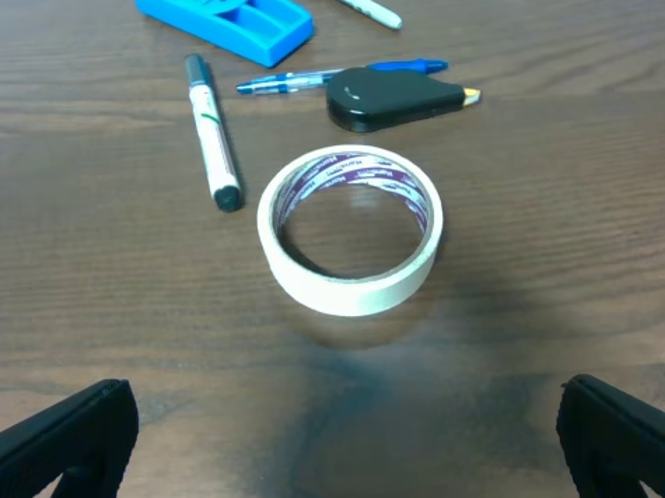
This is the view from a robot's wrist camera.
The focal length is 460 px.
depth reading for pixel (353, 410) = 0.192 metres.
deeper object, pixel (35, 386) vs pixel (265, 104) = Pixel (265, 104).
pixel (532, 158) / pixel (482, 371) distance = 0.136 metres.
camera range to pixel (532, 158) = 0.263 metres.
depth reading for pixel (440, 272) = 0.226 metres.
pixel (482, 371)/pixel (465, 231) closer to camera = Pixel (482, 371).
